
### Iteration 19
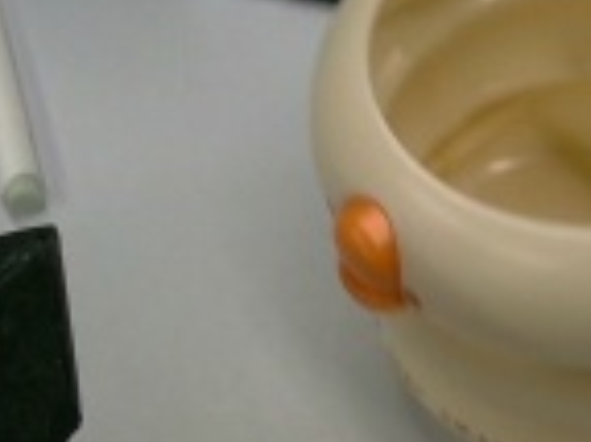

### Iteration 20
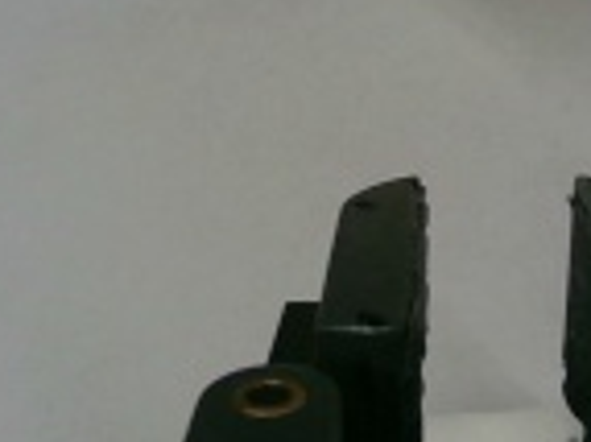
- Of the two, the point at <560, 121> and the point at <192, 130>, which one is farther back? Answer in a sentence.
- In this photo, of the point at <560, 121> and the point at <192, 130>, the more distant one is the point at <192, 130>.
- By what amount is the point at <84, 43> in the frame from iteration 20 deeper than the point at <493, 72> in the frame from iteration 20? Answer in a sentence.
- The depth gap between the point at <493, 72> in the frame from iteration 20 and the farther point at <84, 43> in the frame from iteration 20 is 4 cm.
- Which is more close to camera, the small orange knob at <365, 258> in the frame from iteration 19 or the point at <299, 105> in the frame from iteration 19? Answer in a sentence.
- In the depth comparison of the small orange knob at <365, 258> in the frame from iteration 19 and the point at <299, 105> in the frame from iteration 19, the closer one is the small orange knob at <365, 258> in the frame from iteration 19.
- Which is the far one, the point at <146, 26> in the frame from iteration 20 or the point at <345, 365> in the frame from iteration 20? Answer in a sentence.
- Ranking the point at <146, 26> in the frame from iteration 20 and the point at <345, 365> in the frame from iteration 20 by depth, the farther comes out as the point at <146, 26> in the frame from iteration 20.
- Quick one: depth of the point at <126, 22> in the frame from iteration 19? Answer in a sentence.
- Measured from the camera, the point at <126, 22> in the frame from iteration 19 is 32 cm away.
